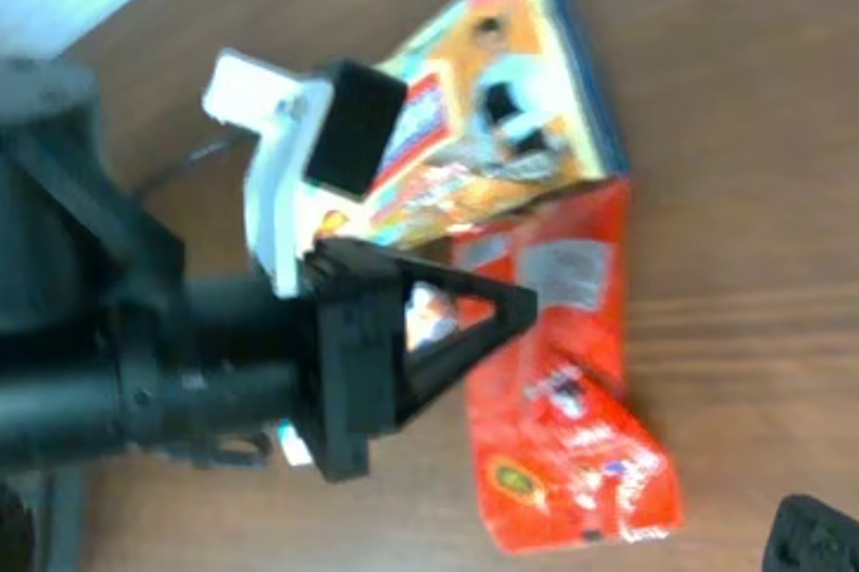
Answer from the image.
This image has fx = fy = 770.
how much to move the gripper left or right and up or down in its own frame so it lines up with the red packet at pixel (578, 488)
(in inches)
Move the gripper 3.1 inches to the right and 6.3 inches down.
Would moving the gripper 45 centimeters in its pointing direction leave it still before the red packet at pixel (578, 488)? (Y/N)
N
